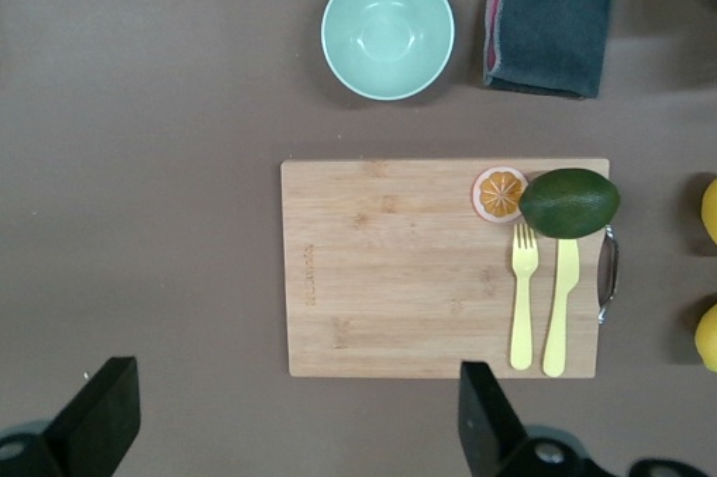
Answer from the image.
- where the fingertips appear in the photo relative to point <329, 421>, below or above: above
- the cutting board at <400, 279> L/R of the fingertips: right
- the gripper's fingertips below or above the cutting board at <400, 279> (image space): below
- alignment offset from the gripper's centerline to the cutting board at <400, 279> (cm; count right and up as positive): [8, -10]
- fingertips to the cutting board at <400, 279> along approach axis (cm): 40
